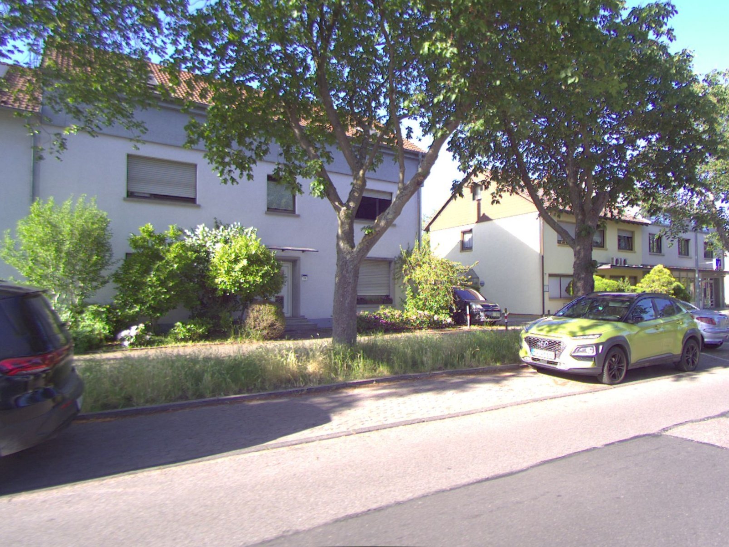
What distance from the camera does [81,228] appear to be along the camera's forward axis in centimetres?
1155

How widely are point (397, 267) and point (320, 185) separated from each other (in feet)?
37.2

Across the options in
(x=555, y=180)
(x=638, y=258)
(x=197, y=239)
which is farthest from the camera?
(x=638, y=258)

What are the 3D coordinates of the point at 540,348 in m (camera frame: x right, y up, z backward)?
(3.22, -1.32, -8.14)

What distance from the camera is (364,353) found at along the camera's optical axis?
8367 mm

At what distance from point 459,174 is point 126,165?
1016 cm

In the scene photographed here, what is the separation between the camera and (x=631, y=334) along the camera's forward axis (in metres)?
8.25

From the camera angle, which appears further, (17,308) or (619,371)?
(619,371)

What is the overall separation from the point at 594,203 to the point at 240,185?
11283 millimetres

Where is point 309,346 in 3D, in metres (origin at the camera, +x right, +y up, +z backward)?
(-1.05, -1.34, -8.58)

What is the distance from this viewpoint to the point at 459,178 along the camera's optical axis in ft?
41.8

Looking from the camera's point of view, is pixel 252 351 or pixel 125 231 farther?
pixel 125 231

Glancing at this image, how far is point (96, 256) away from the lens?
11.6m

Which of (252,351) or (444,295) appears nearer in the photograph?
(252,351)

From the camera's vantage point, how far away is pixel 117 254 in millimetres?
13796

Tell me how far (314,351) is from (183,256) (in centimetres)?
717

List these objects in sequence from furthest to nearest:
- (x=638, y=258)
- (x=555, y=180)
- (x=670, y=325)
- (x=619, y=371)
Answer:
1. (x=638, y=258)
2. (x=555, y=180)
3. (x=670, y=325)
4. (x=619, y=371)

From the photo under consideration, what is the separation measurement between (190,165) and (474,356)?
1120 cm

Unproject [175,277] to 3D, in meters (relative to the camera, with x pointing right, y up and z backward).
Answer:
(-5.23, -0.11, -12.53)

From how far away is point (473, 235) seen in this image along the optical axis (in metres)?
28.7

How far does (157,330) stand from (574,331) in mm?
11529

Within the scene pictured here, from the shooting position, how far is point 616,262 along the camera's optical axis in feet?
89.0

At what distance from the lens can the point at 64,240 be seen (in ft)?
35.4
